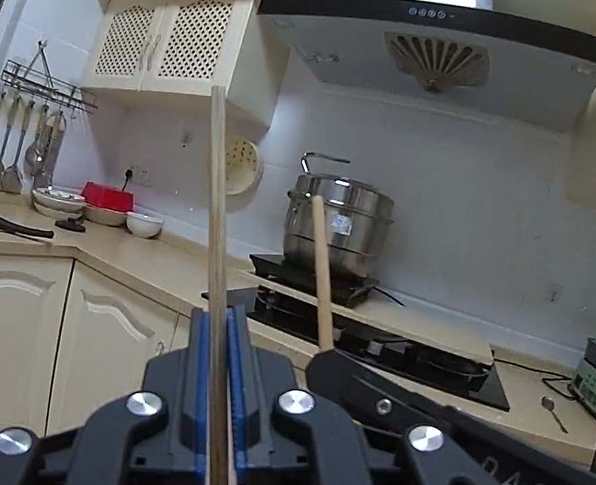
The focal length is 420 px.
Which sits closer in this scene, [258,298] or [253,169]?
[258,298]

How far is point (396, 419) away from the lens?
0.117 meters

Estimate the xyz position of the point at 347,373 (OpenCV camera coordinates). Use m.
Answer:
(0.019, 0.046, 0.144)

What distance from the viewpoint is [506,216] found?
1221 mm

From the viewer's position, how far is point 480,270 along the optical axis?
49.18 inches

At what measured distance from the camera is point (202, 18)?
4.172 feet

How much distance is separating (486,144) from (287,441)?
1373 millimetres

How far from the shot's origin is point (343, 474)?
2.53 inches

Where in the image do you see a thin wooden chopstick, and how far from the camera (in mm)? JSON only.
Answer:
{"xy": [218, 196], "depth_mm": 143}

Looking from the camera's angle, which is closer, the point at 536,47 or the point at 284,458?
the point at 284,458

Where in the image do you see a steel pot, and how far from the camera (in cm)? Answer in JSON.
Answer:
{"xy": [339, 223], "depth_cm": 103.4}

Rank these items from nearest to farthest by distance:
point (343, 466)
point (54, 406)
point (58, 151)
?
1. point (343, 466)
2. point (54, 406)
3. point (58, 151)

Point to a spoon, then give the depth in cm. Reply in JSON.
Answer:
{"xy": [550, 407], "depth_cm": 80.4}

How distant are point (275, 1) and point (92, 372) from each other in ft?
3.725

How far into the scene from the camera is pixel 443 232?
4.264 feet

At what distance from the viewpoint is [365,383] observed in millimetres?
137

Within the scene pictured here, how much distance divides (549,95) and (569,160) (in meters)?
0.289

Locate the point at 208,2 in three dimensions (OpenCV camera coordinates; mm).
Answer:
(-281, -837, 1268)

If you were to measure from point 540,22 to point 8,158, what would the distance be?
1752 millimetres

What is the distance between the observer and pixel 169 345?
3.118 feet
